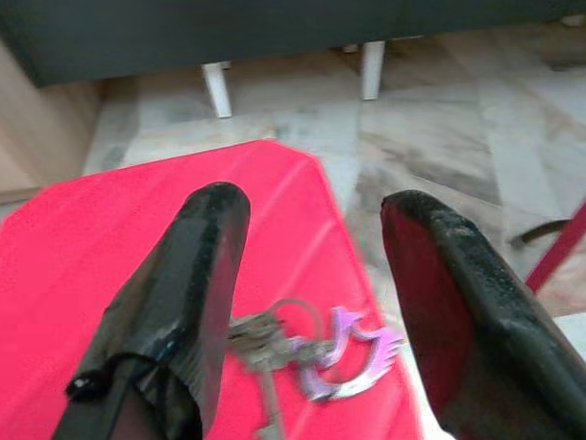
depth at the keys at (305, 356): 22 centimetres
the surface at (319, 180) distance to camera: 31 centimetres
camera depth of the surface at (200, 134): 103 centimetres
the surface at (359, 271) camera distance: 26 centimetres
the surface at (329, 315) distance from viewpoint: 24 centimetres
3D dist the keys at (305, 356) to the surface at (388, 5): 82 centimetres
